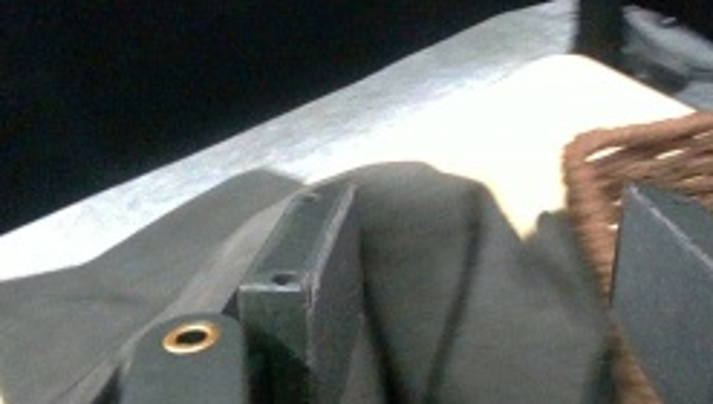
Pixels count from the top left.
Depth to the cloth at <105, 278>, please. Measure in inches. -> 15.5 inches.
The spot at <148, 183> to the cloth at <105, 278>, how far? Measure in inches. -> 35.0 inches.
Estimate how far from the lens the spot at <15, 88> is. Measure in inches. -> 41.3 inches.
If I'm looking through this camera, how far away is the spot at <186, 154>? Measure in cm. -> 126.2 centimeters.
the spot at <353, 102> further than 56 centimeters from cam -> Yes.
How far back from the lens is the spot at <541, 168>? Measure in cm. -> 37.9 centimeters.
